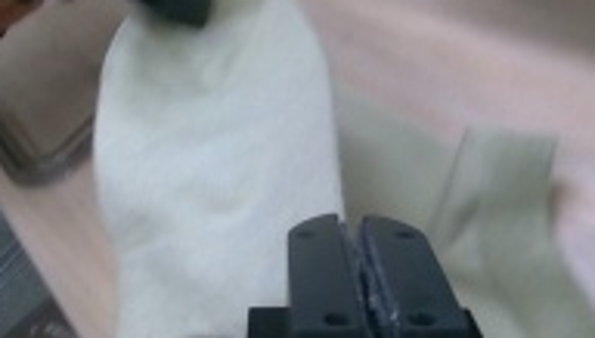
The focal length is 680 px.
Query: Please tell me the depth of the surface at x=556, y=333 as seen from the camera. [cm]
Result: About 16 cm.
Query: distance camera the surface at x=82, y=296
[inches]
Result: 10 in from the camera.
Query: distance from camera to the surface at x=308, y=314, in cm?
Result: 8 cm, roughly.
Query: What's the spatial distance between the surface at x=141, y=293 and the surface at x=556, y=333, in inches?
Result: Close to 4 in.
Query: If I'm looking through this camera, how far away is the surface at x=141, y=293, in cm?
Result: Its depth is about 18 cm.
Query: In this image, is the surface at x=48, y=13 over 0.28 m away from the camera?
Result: Yes
